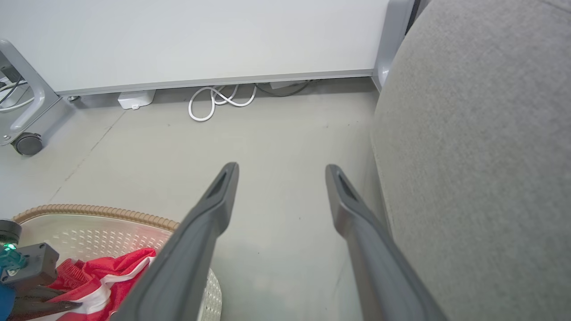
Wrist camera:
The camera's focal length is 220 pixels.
How far would I have to move to get from the spot at (354, 90) to the grey seat near (482, 156) in a straight line?

55.5cm.

Please determine how far apart the spot at (310, 110) and the spot at (173, 290) are.

57.4cm.

Of the spot at (173, 290) and the grey seat near (482, 156), which has the smaller depth?

The spot at (173, 290).

depth of the spot at (354, 90)

63.6cm.

How far do you reckon the spot at (275, 191) is from the spot at (101, 159)?

45.6cm.

Would you say the spot at (310, 110) is behind the spot at (266, 148), depth-wise, from the camera's view?

Yes.

